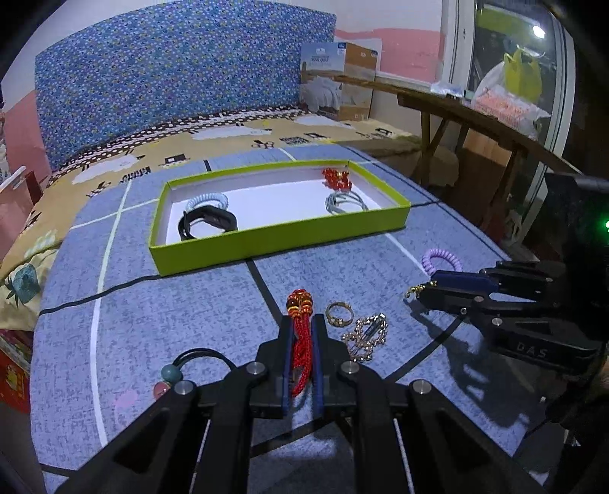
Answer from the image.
Checking: how far is point (422, 268) from point (397, 200)? [cm]
Answer:
roughly 9.8 centimeters
Checking: how far is point (224, 369) from point (373, 124)? [cm]
Answer:
roughly 146.7 centimeters
Checking: how far is point (401, 241) from point (291, 238)? [cm]
Answer:
roughly 12.9 centimeters
camera-to-point (397, 200) minus camera-to-point (291, 238)? [cm]
Answer:
roughly 5.7 centimeters
camera to point (373, 124) distance pls
[cm]
Answer:
roughly 118.8 centimeters
